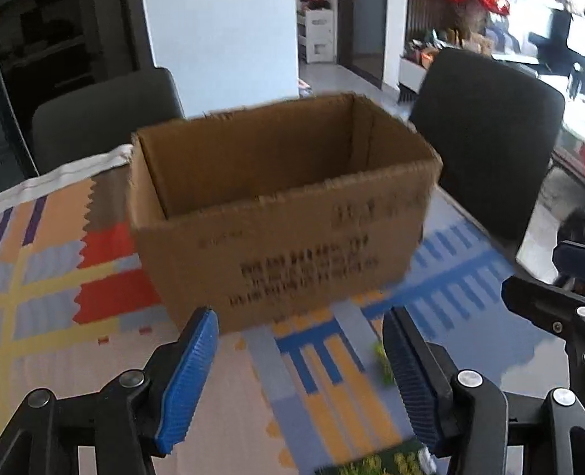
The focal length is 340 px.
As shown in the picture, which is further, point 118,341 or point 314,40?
point 314,40

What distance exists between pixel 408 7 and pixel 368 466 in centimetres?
266.0

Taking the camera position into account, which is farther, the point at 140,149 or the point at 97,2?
the point at 97,2

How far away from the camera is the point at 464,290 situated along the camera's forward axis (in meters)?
0.331

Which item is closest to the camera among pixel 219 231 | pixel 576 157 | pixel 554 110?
pixel 219 231

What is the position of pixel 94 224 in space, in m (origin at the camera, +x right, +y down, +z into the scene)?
(-0.288, -0.017, 0.438)

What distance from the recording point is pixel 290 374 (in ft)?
0.916

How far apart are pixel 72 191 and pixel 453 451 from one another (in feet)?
2.057

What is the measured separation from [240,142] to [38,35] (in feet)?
12.045

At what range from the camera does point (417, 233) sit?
0.951 ft

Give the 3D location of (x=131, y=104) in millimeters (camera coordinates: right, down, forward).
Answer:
(-362, -295, 662)

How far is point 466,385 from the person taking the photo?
0.070 metres

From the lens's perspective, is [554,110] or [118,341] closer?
[118,341]

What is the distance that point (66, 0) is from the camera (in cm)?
214.7

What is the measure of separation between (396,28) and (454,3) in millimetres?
543

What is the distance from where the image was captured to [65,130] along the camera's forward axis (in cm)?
62.3

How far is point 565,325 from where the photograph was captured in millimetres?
91

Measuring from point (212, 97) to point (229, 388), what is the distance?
130.8 cm

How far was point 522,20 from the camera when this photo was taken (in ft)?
7.599

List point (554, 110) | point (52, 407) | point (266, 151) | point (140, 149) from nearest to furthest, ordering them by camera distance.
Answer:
point (52, 407) < point (140, 149) < point (266, 151) < point (554, 110)

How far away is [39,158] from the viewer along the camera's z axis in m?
0.615

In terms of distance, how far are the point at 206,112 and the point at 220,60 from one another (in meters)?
0.237

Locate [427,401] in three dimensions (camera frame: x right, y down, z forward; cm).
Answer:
(3.3, 4.1, 7.3)
